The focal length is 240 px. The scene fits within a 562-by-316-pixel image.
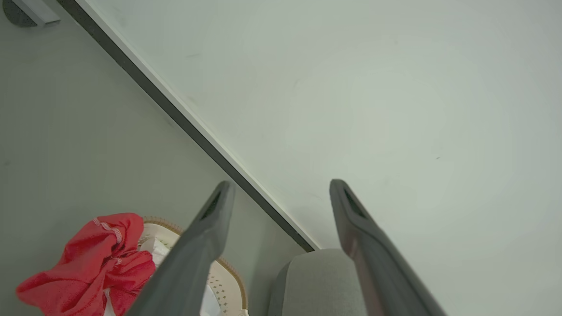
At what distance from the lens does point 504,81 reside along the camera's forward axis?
545 mm

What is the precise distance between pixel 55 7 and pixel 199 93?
393 mm

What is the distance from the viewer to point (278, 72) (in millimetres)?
608

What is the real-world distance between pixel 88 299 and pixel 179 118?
556 mm

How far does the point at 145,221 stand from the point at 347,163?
22.50 inches

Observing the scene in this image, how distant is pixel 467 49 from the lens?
524mm

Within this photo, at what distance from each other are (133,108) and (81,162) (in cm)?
21.6

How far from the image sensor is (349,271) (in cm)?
58.9

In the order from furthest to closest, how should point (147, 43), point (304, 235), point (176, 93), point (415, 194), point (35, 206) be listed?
1. point (304, 235)
2. point (415, 194)
3. point (176, 93)
4. point (147, 43)
5. point (35, 206)

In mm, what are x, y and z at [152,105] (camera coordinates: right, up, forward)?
(-373, 154, 681)

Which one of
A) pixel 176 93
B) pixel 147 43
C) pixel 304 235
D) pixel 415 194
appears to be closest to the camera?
pixel 147 43

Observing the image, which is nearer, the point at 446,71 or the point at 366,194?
the point at 446,71

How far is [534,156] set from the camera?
24.88 inches

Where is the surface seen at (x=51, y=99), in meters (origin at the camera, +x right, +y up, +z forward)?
(-0.477, 0.123, 0.465)

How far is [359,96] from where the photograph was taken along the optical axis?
0.617 metres

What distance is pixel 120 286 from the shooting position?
0.334 meters

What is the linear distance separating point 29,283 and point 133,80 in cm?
57.4

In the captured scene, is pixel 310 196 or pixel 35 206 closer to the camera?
pixel 35 206

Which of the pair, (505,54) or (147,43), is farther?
(147,43)

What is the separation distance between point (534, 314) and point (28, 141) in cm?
206.9

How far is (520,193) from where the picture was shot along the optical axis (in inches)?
27.80

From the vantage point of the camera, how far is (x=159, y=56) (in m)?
0.625

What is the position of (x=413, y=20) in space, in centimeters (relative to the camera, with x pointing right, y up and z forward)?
(28.4, 29.6, 50.8)
